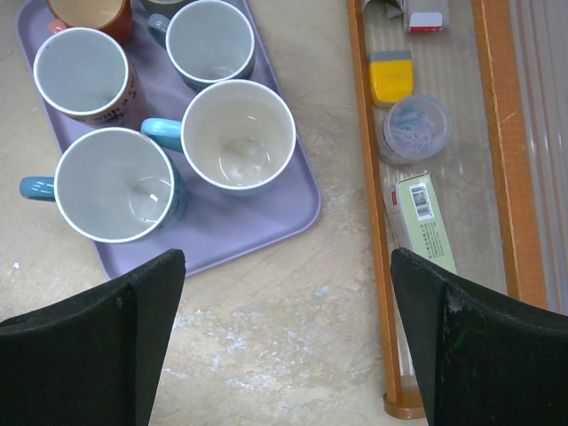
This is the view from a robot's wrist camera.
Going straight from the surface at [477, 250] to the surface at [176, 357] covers 332 mm.
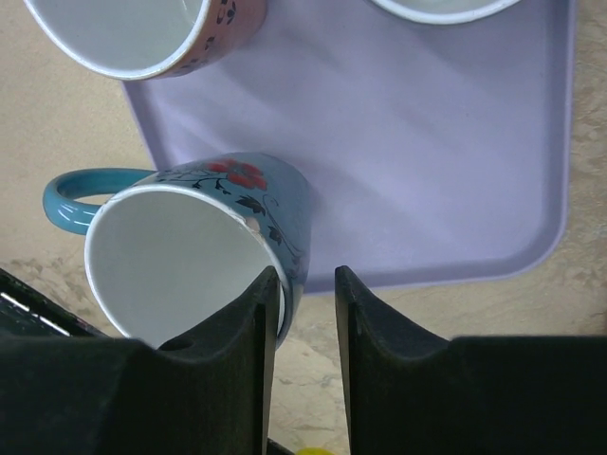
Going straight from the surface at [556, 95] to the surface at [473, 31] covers 50 mm.
